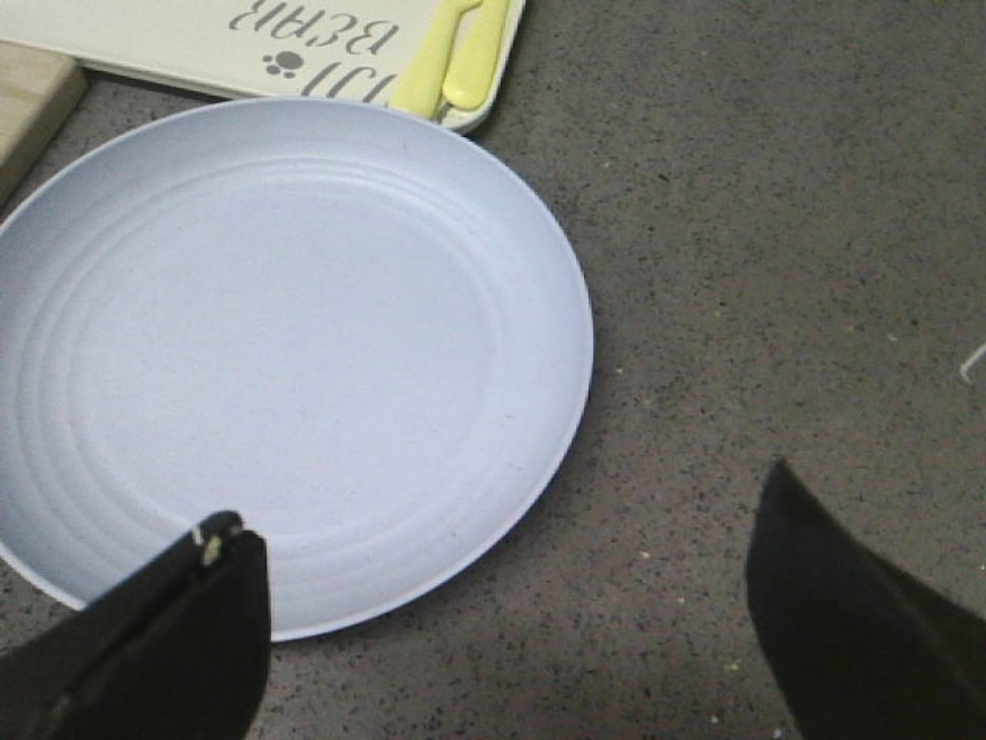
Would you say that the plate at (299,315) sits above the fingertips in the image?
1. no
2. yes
2.
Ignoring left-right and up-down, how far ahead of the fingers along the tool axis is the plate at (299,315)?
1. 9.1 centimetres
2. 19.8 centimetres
2.
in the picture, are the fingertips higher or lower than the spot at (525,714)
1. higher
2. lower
1.
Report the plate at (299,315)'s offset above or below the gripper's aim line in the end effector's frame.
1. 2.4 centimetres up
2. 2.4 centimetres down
2.
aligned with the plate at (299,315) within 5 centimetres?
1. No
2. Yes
1.
